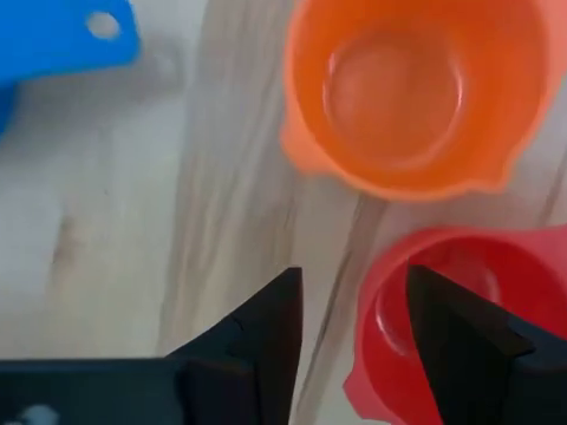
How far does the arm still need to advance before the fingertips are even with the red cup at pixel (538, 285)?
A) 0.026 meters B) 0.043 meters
B) 0.043 meters
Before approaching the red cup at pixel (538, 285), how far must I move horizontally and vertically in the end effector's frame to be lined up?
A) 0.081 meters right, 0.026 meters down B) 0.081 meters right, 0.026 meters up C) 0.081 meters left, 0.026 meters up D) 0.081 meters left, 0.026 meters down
A) 0.081 meters right, 0.026 meters down
